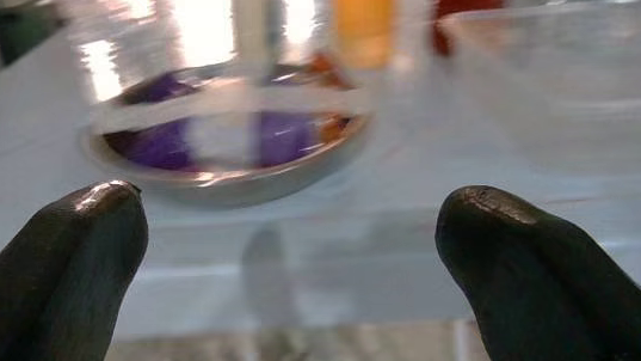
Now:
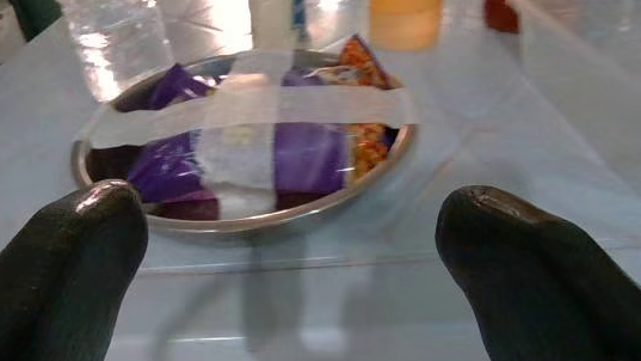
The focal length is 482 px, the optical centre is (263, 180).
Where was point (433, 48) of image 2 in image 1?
[386, 67]
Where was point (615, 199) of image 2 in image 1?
[521, 174]
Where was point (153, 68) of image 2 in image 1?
[145, 75]
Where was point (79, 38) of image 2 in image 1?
[78, 48]
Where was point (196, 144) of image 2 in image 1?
[186, 128]
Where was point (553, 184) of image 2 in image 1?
[475, 165]
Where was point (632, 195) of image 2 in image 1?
[533, 171]
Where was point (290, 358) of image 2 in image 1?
[266, 287]
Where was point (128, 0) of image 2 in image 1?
[126, 16]
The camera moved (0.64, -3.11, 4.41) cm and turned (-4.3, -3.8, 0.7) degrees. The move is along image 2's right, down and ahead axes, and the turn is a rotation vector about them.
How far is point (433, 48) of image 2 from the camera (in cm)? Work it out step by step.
Same point in image 1: (386, 67)
Lens distortion: small
With the camera's turn undone = (386, 67) rotated by (4.3, 3.8, -0.7) degrees = (422, 24)
Parallax in y = 24 - 48 = -24 px
Pixels from centre = 24 - 180 = -156 px
Depth = (focal length · move down - pixels from centre · move ahead) / parallax = (482 · (-3.11) - (-156) · 4.41) / (-24) = (-1499.02 - (-687.96)) / (-24) = -811.06 / (-24) = 33.8 cm
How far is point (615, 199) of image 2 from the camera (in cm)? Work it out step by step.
Same point in image 1: (521, 174)
Lens distortion: too large to triangulate
Depth by eye ≈ 19.7 cm
